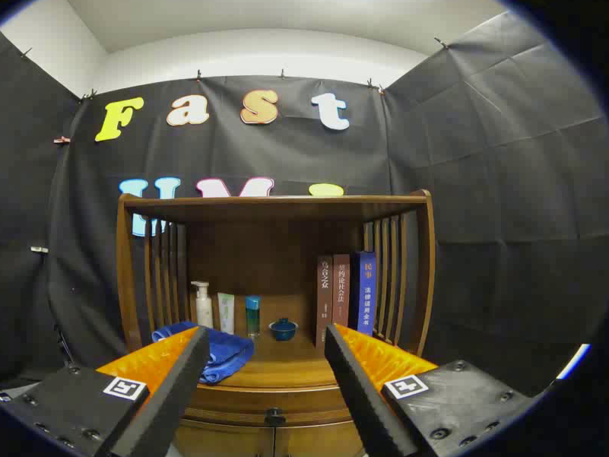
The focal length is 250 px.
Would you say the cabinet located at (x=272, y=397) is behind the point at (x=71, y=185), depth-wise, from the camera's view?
No
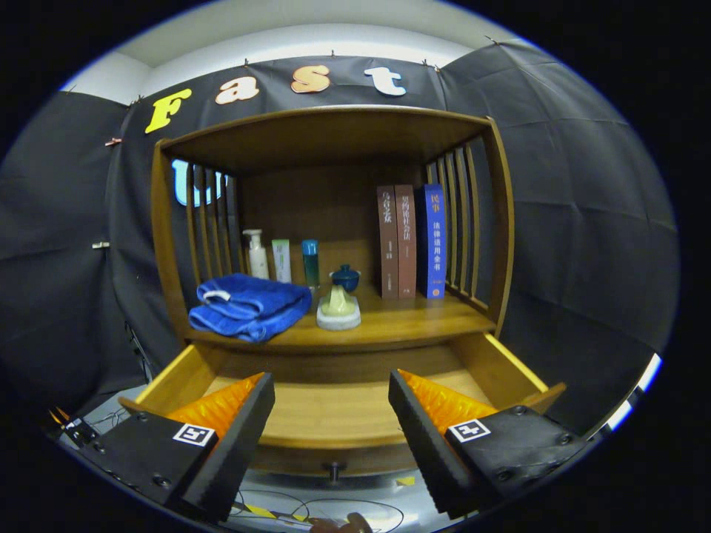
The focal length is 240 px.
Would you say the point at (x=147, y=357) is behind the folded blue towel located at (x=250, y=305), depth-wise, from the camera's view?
Yes
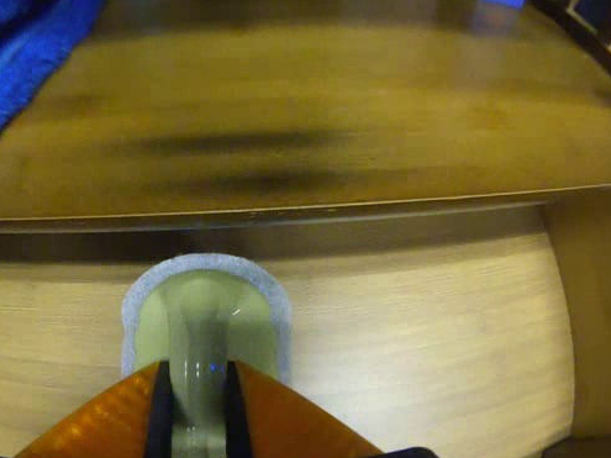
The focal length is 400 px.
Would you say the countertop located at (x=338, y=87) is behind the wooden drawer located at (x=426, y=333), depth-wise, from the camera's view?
No
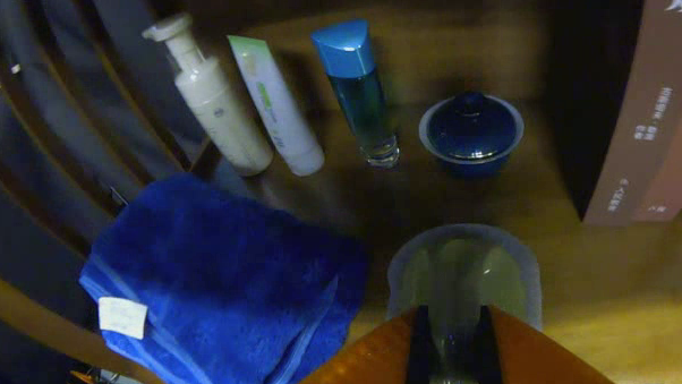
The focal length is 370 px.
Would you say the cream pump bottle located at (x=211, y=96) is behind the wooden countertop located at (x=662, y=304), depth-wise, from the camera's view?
Yes
